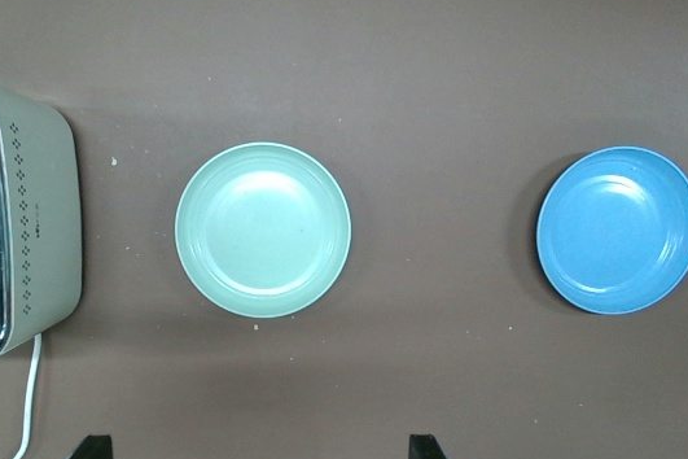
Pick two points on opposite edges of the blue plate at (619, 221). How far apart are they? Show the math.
True size ≈ 19.8 cm
Opposite edges: (618, 147), (618, 313)
Apparent size = 313 − 147 = 166 px
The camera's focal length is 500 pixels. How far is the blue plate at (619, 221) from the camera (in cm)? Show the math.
Depth = focal length × true size / apparent size = 500 × 19.8 / 166 = 59.6 cm
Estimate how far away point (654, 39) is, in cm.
58.7
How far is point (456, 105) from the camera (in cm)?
58.6
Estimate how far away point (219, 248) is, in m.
0.585
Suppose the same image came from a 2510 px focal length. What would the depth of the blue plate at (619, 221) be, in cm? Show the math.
Depth = focal length × true size / apparent size = 2510 × 19.8 / 166 = 299.4 cm
